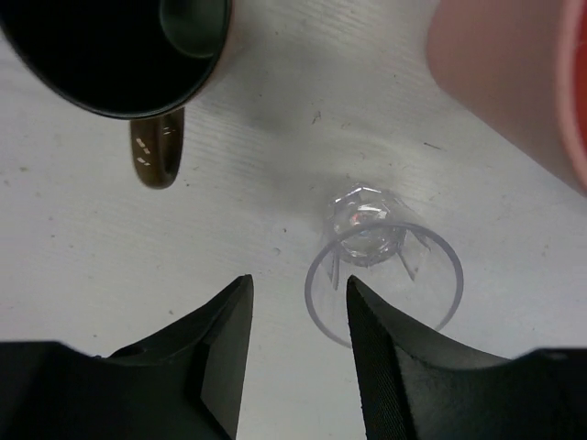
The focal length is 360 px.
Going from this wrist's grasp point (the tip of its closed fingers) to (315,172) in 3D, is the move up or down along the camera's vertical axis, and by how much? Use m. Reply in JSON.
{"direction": "up", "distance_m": 0.047}

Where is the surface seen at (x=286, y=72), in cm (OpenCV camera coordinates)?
(-0.7, -7.5, 17.5)

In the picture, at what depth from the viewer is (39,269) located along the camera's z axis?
0.766 feet

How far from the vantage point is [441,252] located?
21.7 centimetres

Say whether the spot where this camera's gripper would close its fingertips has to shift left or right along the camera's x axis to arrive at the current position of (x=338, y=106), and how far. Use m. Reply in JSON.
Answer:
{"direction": "right", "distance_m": 0.021}

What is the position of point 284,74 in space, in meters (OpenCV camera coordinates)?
(-0.008, -0.074, 0.176)

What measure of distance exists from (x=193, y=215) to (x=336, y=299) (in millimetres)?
104

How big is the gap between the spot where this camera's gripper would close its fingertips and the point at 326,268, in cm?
7.8

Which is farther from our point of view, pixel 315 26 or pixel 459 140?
pixel 459 140

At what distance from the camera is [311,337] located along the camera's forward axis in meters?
0.25

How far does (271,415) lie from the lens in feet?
0.96

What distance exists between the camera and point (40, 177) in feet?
0.67

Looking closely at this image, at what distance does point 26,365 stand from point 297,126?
0.17 metres

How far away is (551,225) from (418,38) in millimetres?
131

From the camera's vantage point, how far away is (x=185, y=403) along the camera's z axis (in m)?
0.06

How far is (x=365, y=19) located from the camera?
0.16 meters

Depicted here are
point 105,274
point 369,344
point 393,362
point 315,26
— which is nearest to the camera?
point 393,362

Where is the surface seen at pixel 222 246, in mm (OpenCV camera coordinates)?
(-48, 12, 220)

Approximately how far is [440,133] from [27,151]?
224mm

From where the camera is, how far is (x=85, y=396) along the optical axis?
0.126ft

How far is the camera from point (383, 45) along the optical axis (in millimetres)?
168

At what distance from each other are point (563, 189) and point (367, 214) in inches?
4.25

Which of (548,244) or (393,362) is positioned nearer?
(393,362)

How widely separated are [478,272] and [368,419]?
0.516 feet

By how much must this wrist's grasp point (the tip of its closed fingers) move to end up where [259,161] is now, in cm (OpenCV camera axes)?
(-2.1, -5.3, 4.7)

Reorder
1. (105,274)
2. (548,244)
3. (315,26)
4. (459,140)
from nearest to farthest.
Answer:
(315,26) → (459,140) → (548,244) → (105,274)

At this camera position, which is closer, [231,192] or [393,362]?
[393,362]
